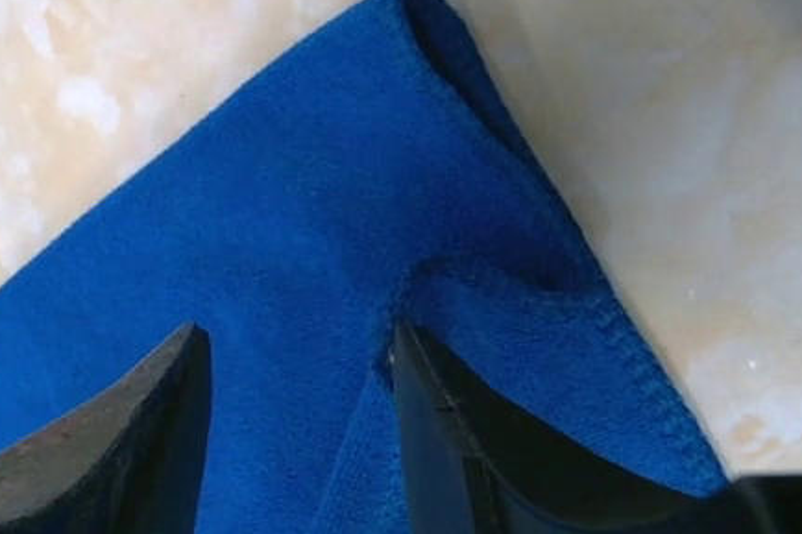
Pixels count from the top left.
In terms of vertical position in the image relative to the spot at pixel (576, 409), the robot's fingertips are further up.
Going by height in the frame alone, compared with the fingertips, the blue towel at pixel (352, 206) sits higher.
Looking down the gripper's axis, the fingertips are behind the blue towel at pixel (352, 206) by 4.5 centimeters.
